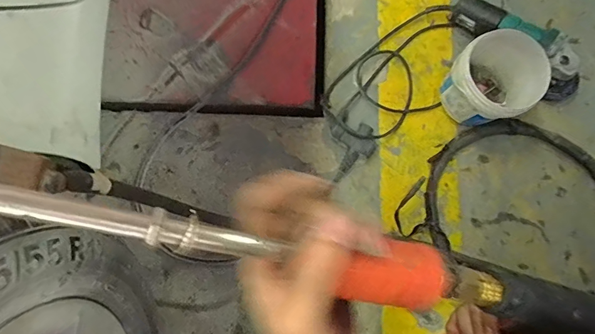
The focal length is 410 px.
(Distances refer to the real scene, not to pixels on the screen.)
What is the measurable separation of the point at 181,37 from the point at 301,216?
68.2 centimetres

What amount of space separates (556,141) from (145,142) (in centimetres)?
80.4

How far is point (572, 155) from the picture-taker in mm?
810

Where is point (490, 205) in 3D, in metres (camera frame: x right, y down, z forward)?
(0.368, 0.074, 0.783)

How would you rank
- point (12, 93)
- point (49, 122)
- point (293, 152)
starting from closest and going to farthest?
point (12, 93) → point (49, 122) → point (293, 152)

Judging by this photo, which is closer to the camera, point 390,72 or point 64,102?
point 64,102

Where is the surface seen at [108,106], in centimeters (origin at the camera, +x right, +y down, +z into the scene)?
(-37.6, -12.0, 81.7)

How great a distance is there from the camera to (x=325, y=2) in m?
0.91

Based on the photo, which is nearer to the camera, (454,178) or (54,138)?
(54,138)

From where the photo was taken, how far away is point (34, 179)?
1.045ft

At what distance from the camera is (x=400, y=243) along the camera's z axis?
29.7 centimetres

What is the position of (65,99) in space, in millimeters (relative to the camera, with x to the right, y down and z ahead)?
(-244, -72, 431)

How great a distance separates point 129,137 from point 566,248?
0.86 metres

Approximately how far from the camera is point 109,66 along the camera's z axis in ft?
2.73

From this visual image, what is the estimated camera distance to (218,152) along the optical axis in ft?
2.55

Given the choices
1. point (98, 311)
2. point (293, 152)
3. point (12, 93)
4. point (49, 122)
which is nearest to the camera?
point (12, 93)

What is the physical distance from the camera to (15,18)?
0.35 m

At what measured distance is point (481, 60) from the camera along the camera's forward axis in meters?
0.77

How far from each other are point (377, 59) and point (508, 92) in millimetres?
262

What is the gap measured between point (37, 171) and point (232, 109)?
1.685ft

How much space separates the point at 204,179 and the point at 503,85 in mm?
602

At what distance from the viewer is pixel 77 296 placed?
449 mm
